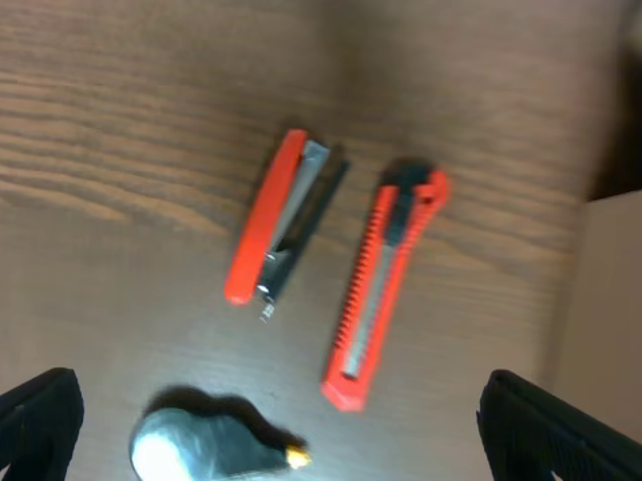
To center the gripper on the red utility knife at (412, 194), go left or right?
My answer: right.
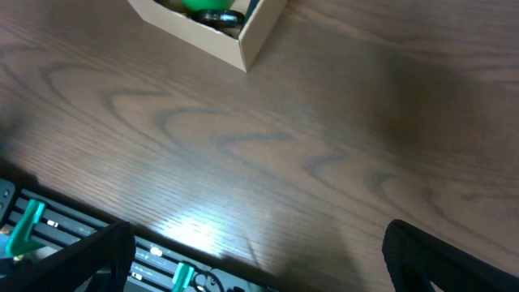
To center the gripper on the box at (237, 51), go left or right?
My answer: left.
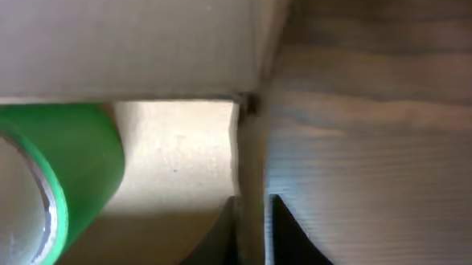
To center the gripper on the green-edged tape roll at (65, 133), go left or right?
My answer: left.
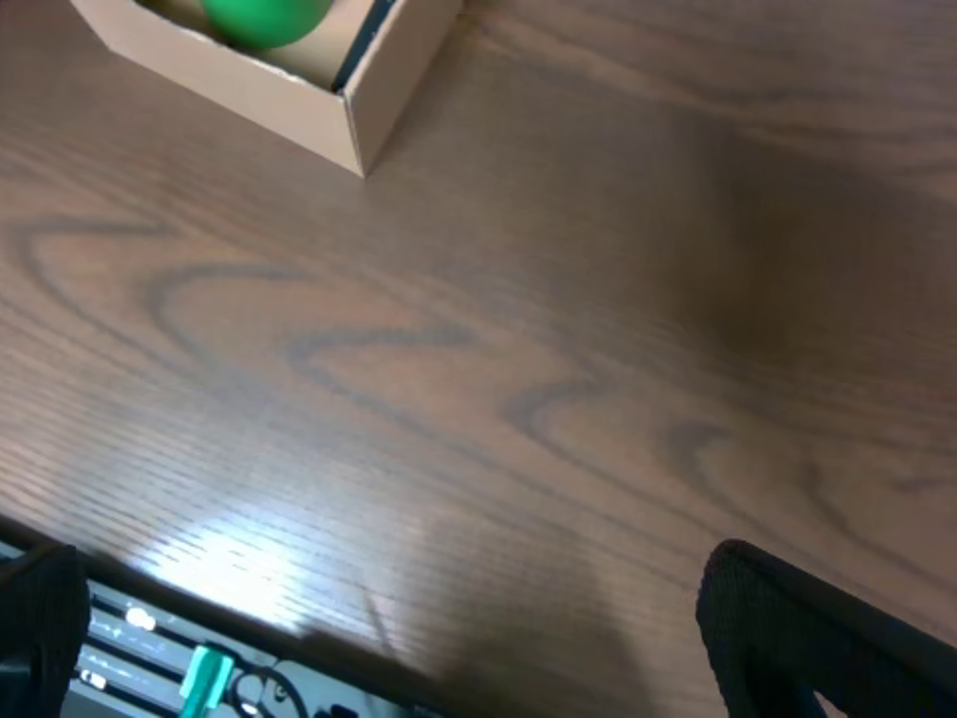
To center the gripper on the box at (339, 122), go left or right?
My answer: left.
